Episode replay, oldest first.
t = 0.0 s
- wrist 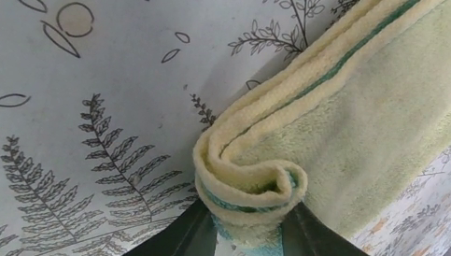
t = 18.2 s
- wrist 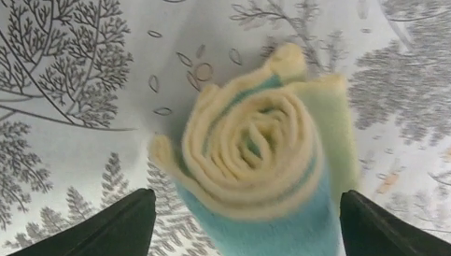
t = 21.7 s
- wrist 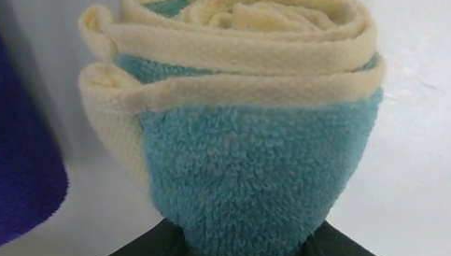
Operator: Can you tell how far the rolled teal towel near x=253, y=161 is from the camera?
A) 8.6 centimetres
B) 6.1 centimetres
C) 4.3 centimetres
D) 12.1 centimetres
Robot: A) 8.6 centimetres
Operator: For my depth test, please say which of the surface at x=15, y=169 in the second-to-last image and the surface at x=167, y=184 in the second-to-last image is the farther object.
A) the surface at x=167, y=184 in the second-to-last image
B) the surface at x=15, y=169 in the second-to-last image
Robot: A) the surface at x=167, y=184 in the second-to-last image
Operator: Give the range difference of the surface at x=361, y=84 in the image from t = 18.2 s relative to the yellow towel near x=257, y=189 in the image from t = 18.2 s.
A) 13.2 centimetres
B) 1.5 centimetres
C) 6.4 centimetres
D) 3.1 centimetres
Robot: C) 6.4 centimetres
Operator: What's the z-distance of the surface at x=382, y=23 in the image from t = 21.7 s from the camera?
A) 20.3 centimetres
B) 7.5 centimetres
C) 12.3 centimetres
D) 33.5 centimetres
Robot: C) 12.3 centimetres
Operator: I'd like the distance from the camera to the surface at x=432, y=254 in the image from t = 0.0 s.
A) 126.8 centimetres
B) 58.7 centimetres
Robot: B) 58.7 centimetres
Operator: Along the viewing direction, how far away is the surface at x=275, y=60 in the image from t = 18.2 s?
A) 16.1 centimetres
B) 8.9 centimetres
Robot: A) 16.1 centimetres
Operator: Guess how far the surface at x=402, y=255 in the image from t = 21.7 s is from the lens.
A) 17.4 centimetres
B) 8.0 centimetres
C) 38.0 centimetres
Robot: A) 17.4 centimetres
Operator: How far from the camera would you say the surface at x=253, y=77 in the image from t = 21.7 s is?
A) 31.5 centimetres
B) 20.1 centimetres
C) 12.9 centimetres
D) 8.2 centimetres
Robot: D) 8.2 centimetres
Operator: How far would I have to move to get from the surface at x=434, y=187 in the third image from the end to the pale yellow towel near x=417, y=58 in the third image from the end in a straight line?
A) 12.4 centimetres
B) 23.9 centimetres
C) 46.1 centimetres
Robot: B) 23.9 centimetres
